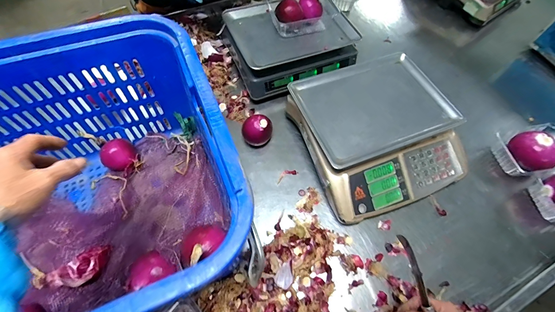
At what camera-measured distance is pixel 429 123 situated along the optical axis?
607 mm

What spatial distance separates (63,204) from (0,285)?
452 millimetres

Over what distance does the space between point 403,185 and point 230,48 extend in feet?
1.88

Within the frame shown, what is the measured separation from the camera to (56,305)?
1.530 ft

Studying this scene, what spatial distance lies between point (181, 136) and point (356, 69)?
0.46 metres

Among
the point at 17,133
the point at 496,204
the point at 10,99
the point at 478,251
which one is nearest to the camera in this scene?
the point at 10,99

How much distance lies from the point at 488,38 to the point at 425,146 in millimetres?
674

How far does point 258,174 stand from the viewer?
0.65 metres

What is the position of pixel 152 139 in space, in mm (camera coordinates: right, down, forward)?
(-300, -40, 654)

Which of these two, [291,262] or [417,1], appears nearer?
[291,262]

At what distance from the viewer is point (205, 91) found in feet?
1.24

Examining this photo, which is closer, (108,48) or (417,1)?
(108,48)

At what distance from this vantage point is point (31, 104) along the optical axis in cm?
48.9

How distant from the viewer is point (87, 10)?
1989mm

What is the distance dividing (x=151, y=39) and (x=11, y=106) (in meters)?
0.28

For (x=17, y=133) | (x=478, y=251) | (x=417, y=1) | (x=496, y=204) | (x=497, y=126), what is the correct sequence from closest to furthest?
(x=17, y=133) → (x=478, y=251) → (x=496, y=204) → (x=497, y=126) → (x=417, y=1)

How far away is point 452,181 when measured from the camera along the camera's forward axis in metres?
0.64

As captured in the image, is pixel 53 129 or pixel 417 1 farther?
pixel 417 1

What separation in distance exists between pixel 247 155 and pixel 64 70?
15.05 inches

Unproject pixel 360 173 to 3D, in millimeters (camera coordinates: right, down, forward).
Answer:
(175, 37, 580)

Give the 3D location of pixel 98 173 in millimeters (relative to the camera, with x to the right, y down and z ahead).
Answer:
(-409, 40, 625)

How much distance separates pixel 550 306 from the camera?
124.0cm

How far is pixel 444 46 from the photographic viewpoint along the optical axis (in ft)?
3.42
